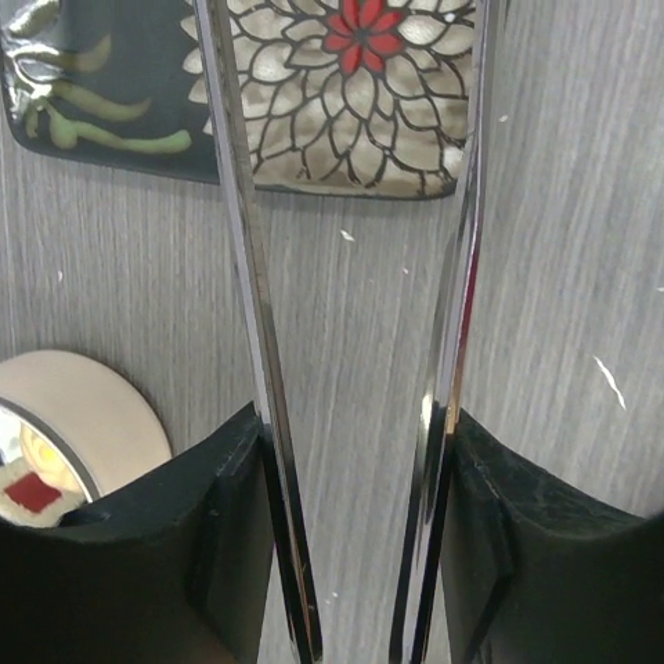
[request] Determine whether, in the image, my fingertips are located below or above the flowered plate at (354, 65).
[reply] below
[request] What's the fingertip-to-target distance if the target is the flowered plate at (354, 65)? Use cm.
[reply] 13.6 cm
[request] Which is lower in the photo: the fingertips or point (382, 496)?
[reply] point (382, 496)
